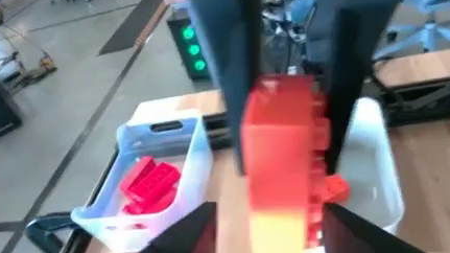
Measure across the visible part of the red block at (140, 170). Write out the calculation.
Physical span ≈ 6.6 cm
Endpoints: (122, 191), (152, 158)
Span in the image = √((152 − 122)² + (191 − 158)²) = 45 px
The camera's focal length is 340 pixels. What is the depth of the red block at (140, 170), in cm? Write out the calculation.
Depth = focal length × physical span ÷ span in the image = 340 × 6.6 ÷ 45 = 49.9 cm
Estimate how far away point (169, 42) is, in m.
3.274
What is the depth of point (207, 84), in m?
2.495
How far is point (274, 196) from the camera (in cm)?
10.5
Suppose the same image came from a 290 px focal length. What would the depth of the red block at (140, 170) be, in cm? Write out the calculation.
Depth = focal length × physical span ÷ span in the image = 290 × 6.6 ÷ 45 = 42.5 cm
